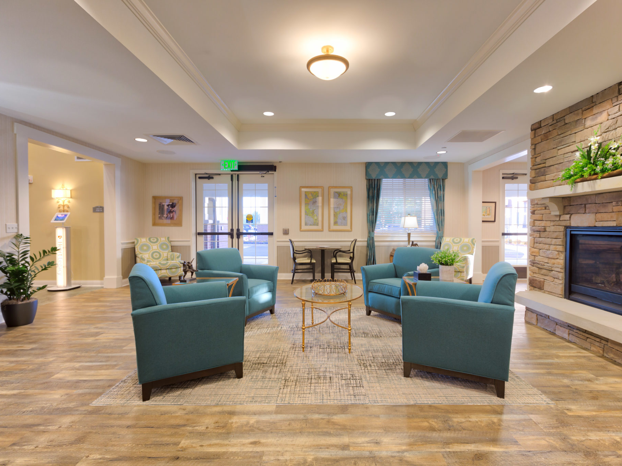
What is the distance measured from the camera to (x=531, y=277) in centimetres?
397

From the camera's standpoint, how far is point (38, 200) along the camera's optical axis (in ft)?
19.7

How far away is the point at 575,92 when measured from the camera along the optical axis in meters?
2.95

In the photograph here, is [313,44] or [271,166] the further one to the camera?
[271,166]

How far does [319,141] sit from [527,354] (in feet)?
13.8

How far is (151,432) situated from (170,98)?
303cm

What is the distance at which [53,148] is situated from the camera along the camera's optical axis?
188 inches

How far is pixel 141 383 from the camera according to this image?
2.12 metres

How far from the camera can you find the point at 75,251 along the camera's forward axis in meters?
6.11

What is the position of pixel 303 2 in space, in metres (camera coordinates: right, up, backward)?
(-0.05, 1.77, -2.31)

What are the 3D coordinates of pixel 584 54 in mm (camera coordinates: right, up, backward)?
(2140, 1396, -2259)

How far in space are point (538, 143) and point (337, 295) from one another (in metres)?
3.39

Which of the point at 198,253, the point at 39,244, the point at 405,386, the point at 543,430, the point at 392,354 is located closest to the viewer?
the point at 543,430

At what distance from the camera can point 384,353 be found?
9.16 feet

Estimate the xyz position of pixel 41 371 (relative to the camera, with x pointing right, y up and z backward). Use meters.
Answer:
(-2.23, -1.15, -2.60)

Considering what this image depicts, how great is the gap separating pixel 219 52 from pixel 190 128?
149 centimetres

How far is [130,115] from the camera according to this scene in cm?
381

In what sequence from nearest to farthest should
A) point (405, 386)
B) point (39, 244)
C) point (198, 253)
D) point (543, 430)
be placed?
point (543, 430) → point (405, 386) → point (198, 253) → point (39, 244)

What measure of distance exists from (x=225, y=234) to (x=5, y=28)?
4956 mm

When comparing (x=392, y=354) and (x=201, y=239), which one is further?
(x=201, y=239)

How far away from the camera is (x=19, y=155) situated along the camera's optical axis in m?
4.10

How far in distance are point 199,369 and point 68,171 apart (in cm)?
582

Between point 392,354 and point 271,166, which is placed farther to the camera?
point 271,166
